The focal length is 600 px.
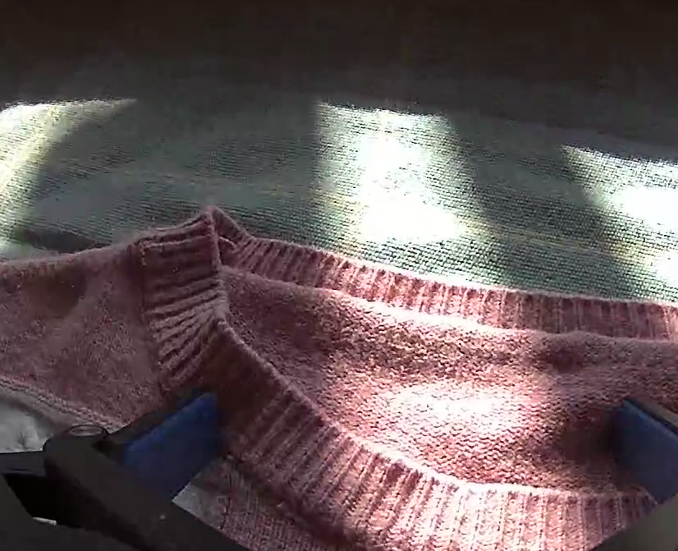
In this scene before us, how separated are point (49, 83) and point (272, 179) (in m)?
0.150

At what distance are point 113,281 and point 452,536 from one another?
0.123 meters

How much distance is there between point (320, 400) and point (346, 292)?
0.033 metres

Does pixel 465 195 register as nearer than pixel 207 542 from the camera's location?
No

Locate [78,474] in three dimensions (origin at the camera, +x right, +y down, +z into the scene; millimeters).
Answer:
(-38, 28, 78)

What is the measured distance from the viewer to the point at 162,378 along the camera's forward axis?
166 mm

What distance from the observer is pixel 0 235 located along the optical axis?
0.216m

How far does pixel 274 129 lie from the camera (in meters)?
0.231

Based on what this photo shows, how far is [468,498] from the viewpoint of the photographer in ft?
0.448

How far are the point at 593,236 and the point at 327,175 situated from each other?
0.093 meters

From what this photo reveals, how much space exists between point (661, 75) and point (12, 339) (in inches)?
10.80

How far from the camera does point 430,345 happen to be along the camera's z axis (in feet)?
0.537

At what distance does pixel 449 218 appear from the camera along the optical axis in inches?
7.70

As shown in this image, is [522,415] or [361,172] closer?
[522,415]

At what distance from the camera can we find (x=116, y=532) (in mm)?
70

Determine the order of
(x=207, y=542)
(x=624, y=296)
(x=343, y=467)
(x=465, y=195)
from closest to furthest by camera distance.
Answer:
(x=207, y=542)
(x=343, y=467)
(x=624, y=296)
(x=465, y=195)

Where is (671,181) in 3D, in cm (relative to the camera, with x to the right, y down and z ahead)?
(11.8, -3.3, 19.4)

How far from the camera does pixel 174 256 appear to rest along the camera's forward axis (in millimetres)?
182

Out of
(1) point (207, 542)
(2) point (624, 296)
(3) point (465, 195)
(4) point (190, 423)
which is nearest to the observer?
(1) point (207, 542)

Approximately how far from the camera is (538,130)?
21.6 centimetres

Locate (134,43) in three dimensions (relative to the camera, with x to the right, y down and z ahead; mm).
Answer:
(-106, -114, 282)

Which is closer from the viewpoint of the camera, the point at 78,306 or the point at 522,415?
the point at 522,415
